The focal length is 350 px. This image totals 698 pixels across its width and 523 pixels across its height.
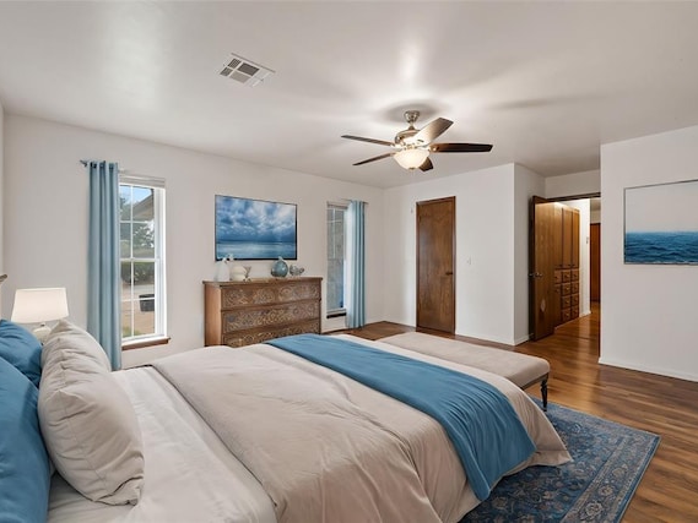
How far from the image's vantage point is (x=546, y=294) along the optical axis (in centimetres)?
556

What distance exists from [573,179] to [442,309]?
2.89m

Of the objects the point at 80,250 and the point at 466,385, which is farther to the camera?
the point at 80,250

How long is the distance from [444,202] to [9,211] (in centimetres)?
542

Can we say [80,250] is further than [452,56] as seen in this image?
Yes

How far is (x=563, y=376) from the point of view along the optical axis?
12.1ft

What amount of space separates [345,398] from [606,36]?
258cm

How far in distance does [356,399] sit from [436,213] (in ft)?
15.6

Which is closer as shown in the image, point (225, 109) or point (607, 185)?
point (225, 109)

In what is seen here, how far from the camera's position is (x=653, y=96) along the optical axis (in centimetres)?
285

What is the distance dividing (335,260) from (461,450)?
4714mm

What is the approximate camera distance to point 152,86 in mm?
2688

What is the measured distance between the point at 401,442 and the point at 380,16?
214cm

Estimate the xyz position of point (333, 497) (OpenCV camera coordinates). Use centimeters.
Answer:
(-5, 78, 115)

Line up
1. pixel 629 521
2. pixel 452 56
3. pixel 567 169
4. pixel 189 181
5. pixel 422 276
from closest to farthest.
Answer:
pixel 629 521, pixel 452 56, pixel 189 181, pixel 567 169, pixel 422 276

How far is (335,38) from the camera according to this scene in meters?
2.11

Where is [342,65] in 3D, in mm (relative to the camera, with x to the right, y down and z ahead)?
(-42, -1349, 2395)

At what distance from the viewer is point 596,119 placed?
333cm

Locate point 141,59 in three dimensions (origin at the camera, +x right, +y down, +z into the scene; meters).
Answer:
(-1.38, -1.35, 2.33)

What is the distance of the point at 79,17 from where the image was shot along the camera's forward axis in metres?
1.93

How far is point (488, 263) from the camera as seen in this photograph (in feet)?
17.2

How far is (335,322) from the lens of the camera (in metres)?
6.02

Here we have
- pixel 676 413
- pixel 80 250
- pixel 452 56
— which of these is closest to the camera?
pixel 452 56
